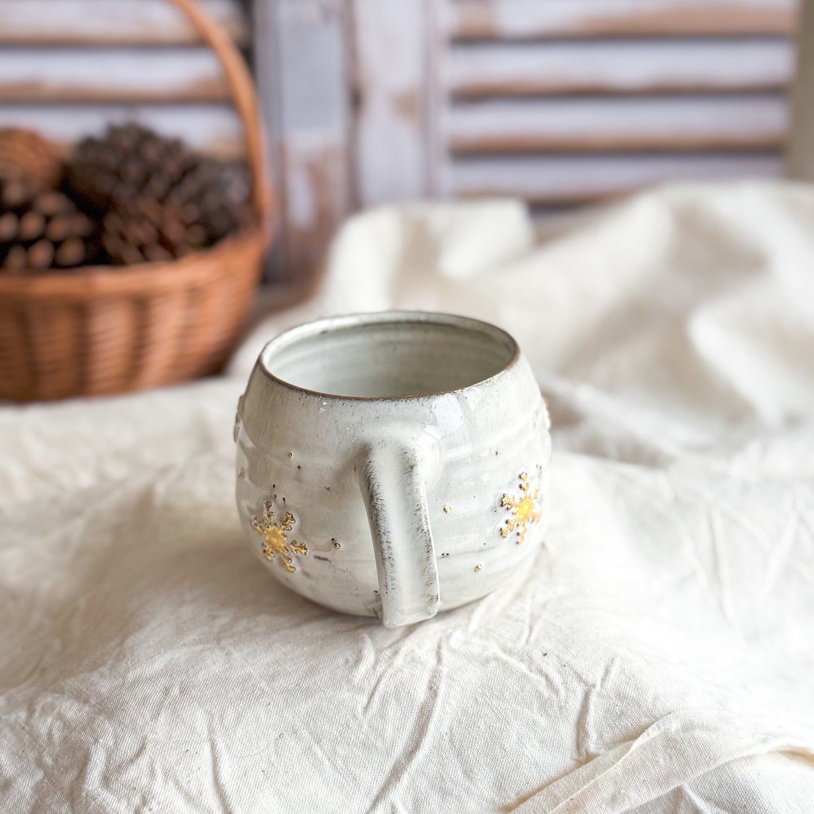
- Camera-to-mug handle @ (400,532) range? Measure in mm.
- 399 mm.
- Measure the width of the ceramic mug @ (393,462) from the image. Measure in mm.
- 95 mm.
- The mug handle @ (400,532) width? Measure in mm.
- 16 mm.
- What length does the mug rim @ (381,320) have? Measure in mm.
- 87 mm.
